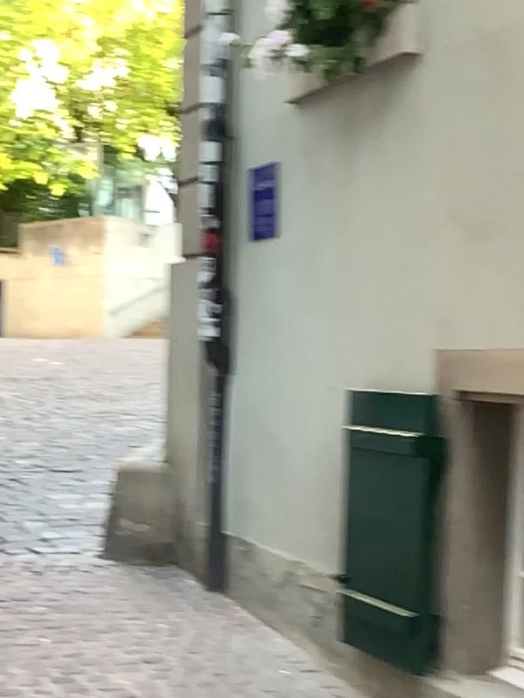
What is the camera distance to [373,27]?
453 cm

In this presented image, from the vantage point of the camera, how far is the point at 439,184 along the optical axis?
14.0ft

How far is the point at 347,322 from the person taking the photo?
4905mm

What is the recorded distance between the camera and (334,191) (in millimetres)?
5025

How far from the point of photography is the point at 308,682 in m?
4.62
